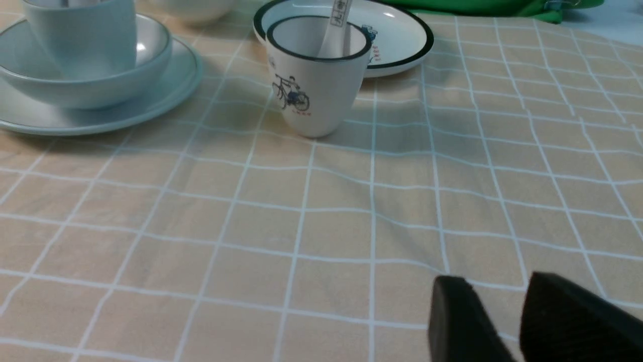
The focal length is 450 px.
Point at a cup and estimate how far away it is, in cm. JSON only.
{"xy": [315, 82], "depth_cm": 32.1}
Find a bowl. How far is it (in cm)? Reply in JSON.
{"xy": [117, 87], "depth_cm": 32.5}
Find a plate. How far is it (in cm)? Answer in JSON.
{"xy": [400, 34], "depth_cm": 51.2}
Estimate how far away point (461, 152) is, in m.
0.38
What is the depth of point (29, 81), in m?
0.31
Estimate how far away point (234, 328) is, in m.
0.24
